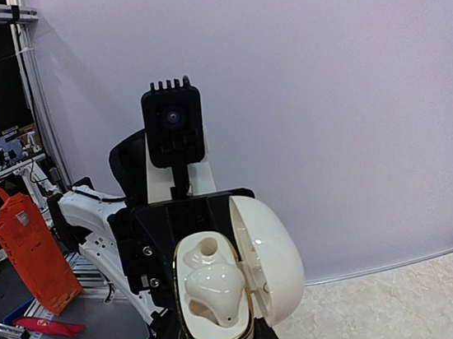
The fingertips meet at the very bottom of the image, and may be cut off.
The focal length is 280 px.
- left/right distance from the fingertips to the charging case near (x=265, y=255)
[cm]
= right: 1.3
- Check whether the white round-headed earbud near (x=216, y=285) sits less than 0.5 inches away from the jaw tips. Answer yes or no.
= no
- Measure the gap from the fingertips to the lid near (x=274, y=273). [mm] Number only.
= 36
